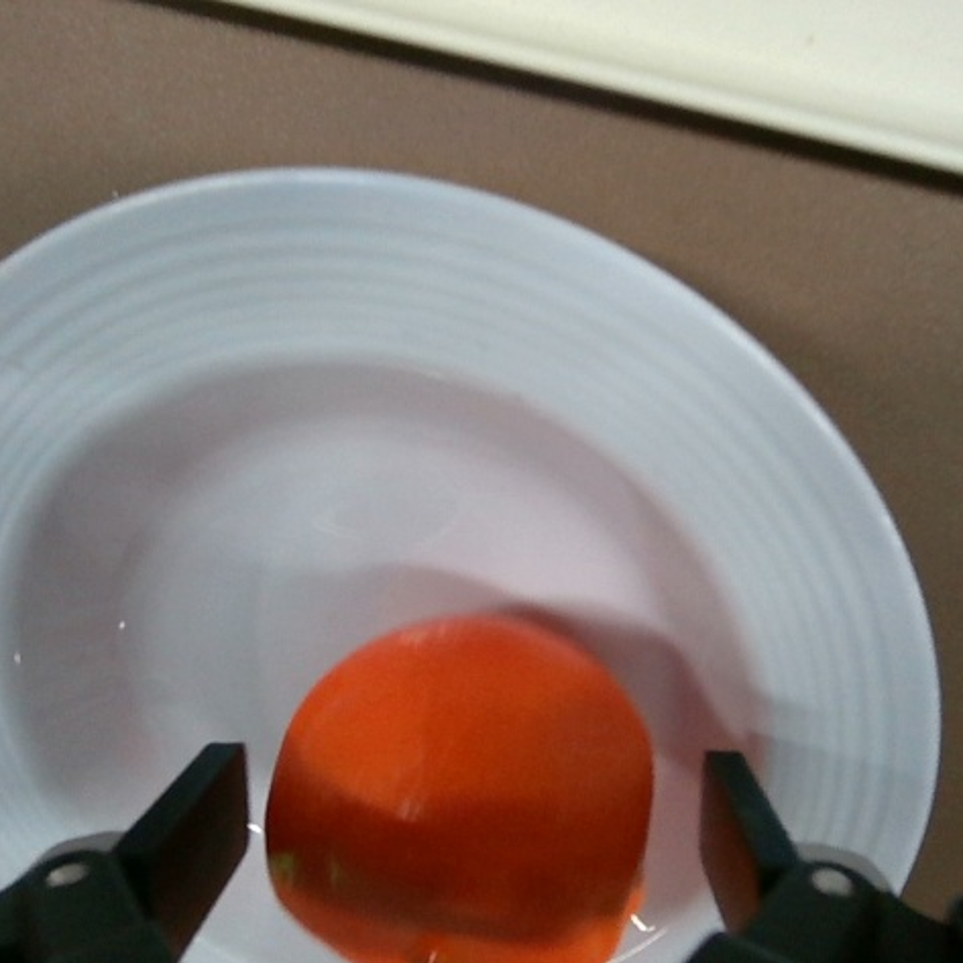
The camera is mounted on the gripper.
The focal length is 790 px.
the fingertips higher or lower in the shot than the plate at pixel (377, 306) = lower
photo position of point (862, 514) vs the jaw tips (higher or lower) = higher
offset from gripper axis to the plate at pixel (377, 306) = 1.4cm to the left, 9.6cm up
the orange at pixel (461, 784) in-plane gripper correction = 0.0cm to the left, 1.8cm up
